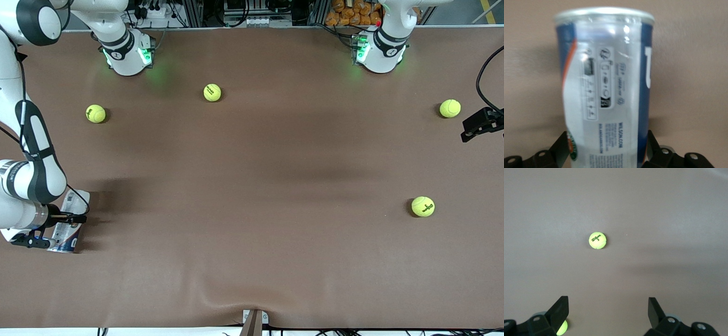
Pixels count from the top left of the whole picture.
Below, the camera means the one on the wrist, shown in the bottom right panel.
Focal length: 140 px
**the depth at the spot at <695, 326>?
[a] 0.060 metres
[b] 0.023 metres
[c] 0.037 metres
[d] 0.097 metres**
[d] 0.097 metres

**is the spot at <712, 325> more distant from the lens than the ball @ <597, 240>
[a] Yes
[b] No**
[a] Yes

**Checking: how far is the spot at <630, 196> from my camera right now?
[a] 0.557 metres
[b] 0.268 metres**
[a] 0.557 metres

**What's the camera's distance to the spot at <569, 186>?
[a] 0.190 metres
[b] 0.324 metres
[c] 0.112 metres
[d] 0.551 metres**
[d] 0.551 metres

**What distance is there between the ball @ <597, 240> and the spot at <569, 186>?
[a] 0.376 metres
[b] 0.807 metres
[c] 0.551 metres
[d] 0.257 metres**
[d] 0.257 metres

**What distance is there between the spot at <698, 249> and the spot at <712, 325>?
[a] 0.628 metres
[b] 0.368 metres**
[b] 0.368 metres

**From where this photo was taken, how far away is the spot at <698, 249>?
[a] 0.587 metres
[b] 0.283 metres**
[a] 0.587 metres

